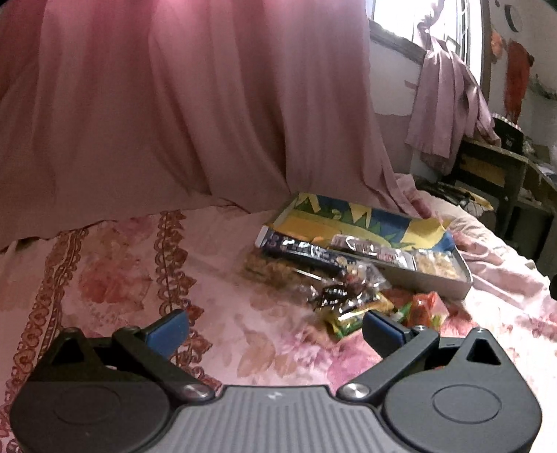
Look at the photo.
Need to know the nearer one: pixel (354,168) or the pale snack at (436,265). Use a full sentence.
Comparing how far pixel (354,168) and the pale snack at (436,265) are from the camera, the nearer is the pale snack at (436,265).
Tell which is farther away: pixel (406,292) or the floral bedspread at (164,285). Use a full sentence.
Between pixel (406,292) and the floral bedspread at (164,285), the object deeper in the scene is pixel (406,292).
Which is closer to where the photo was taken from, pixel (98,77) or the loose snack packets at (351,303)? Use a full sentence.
Out of pixel (98,77) and the loose snack packets at (351,303), closest to the camera is the loose snack packets at (351,303).
